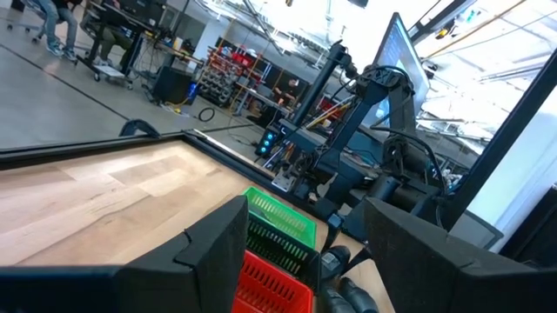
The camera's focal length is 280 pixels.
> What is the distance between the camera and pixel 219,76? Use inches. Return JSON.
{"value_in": 181.5}
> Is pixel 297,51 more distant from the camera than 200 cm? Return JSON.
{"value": true}
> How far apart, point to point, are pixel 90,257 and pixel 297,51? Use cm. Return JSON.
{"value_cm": 473.8}
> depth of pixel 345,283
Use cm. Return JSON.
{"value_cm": 48.6}
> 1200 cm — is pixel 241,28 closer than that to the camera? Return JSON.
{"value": true}
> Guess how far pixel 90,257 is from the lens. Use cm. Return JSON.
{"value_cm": 31.7}
